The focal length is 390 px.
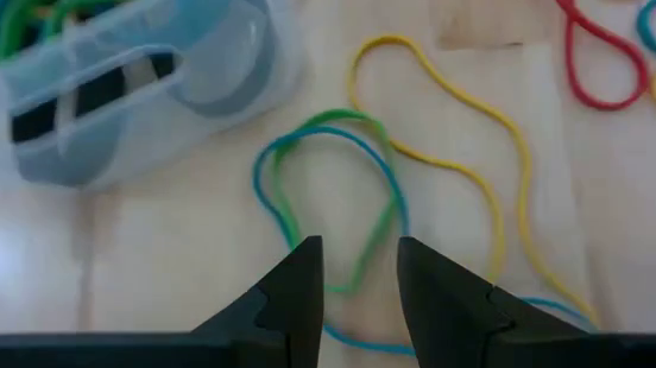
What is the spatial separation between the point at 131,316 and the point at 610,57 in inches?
8.20

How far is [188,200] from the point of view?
154 mm

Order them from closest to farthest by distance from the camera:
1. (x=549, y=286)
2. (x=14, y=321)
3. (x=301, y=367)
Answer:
(x=301, y=367)
(x=549, y=286)
(x=14, y=321)

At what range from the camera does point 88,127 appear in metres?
0.126

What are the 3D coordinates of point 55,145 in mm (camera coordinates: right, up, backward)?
(-91, 13, -127)

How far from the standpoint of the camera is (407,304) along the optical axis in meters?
0.095

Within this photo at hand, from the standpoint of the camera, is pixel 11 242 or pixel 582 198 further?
pixel 11 242

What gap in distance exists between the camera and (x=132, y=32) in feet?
0.425

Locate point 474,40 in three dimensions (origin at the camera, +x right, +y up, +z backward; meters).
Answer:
(0.058, 0.057, -0.153)

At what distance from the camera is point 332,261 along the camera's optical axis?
0.142 m

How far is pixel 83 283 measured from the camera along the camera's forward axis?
0.499ft

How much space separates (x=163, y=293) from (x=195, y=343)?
0.418 feet

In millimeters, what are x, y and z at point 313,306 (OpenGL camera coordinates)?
(-3, -25, -79)

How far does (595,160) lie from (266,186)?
0.400 ft

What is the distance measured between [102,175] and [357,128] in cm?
10.2

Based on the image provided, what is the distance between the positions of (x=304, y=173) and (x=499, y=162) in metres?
0.073

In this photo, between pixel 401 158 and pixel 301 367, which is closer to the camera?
pixel 301 367

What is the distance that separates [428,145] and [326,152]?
39mm

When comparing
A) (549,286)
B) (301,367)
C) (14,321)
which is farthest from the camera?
(14,321)

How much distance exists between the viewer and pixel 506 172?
141 millimetres

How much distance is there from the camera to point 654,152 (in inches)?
5.37

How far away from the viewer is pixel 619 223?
0.133 meters
